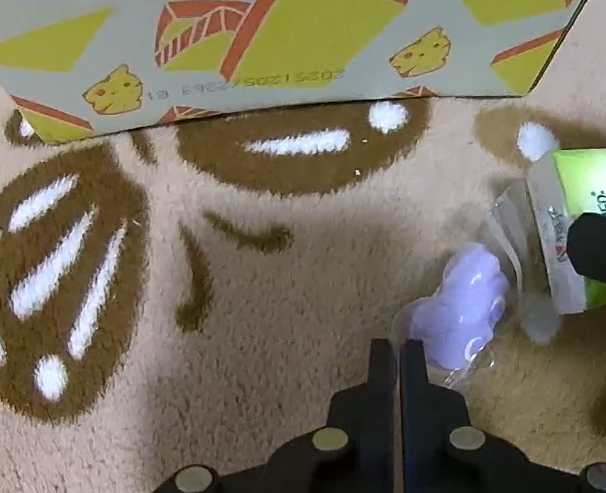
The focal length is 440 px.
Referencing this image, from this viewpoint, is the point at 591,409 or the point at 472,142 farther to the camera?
the point at 472,142

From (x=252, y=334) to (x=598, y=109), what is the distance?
0.684ft

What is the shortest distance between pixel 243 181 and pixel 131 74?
0.215 feet

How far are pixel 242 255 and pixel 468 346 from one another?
0.298 feet

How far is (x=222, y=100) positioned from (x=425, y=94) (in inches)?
3.59

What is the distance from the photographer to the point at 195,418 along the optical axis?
14.9 cm

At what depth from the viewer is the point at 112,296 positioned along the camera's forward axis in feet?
0.550

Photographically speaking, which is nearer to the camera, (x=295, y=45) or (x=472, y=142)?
(x=295, y=45)

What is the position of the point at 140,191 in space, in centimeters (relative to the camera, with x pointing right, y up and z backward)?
(-7.2, 2.3, -18.2)

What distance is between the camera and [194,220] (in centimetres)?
17.6

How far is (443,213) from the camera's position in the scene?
172mm

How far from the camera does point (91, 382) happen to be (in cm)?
15.6

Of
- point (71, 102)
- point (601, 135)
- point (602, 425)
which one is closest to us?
point (602, 425)

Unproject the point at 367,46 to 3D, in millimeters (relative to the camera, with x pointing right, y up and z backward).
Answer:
(22, 77, -155)

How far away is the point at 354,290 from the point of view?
162 millimetres

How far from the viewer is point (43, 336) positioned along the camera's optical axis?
0.163 metres

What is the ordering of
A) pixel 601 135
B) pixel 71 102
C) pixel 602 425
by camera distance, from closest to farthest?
pixel 602 425 → pixel 71 102 → pixel 601 135

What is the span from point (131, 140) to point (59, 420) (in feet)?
0.411

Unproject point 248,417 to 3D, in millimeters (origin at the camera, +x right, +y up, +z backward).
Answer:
(-21, -60, -148)

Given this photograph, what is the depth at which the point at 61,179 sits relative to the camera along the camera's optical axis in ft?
0.600

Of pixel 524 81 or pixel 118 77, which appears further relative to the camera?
pixel 524 81

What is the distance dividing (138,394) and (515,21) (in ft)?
0.681

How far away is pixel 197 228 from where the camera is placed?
17.5cm
